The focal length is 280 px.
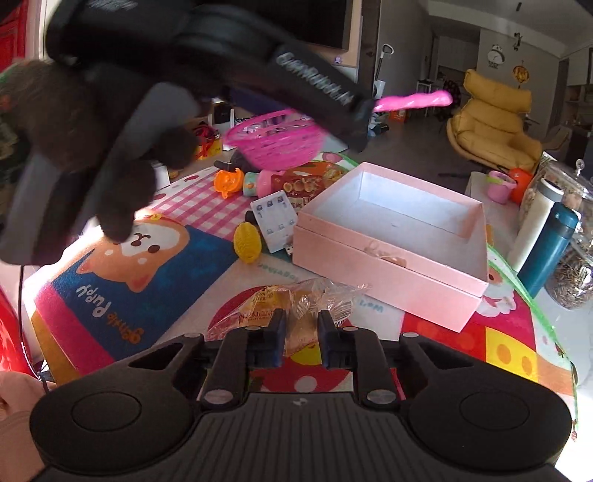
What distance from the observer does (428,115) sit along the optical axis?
425.9 cm

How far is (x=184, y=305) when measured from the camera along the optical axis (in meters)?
0.257

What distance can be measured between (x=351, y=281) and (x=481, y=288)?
132 mm

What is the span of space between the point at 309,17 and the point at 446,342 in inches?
77.04

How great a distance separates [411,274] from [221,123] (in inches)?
61.44

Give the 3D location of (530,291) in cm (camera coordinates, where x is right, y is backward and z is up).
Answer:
(46.2, -40.7, -8.6)

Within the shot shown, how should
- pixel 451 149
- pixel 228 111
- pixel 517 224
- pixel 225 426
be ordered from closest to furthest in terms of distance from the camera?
pixel 225 426 < pixel 517 224 < pixel 228 111 < pixel 451 149

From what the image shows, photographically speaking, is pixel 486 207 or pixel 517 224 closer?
pixel 517 224

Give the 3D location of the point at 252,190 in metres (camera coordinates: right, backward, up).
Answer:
(-0.074, -0.416, 0.091)

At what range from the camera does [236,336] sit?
0.090 metres

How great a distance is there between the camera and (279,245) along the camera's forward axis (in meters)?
0.321

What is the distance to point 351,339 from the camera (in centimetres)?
9.5

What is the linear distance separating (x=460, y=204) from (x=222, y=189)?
0.368 metres

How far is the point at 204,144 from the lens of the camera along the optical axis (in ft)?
4.070

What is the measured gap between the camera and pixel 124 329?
0.222m

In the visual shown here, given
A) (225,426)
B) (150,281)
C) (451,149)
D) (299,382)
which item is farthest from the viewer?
(451,149)

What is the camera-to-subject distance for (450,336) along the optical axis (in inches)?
9.32

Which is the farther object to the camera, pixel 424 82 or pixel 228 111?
pixel 424 82

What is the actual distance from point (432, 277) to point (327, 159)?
417 millimetres

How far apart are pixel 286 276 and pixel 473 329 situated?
21.4cm

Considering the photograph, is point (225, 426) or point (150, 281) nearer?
point (225, 426)

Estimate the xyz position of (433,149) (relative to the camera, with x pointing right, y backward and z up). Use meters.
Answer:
(1.483, -2.695, 1.116)

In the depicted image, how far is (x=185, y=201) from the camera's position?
412 mm
